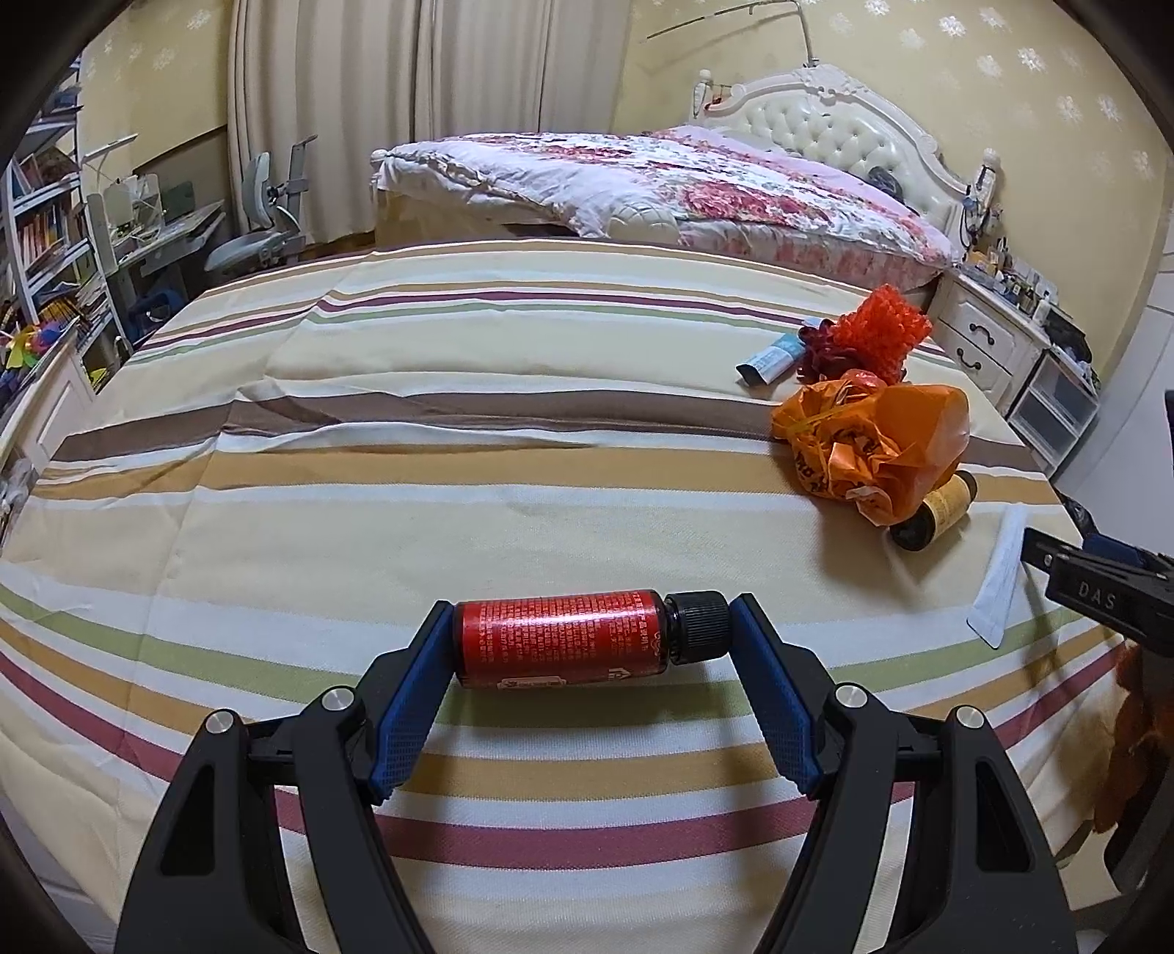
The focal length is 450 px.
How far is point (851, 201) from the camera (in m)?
1.158
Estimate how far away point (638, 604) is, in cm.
10.8
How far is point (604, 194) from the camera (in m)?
0.515
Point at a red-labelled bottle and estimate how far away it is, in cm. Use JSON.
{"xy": [593, 637], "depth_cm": 10.3}
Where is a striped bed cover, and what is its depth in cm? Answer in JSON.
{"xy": [344, 445], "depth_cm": 17.2}
